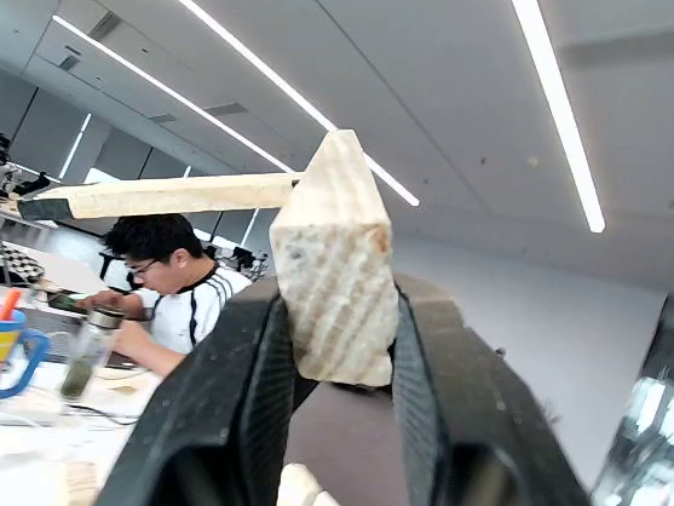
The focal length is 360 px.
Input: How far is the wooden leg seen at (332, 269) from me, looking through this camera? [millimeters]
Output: 78mm.
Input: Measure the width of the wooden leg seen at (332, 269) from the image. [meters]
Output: 0.025m.
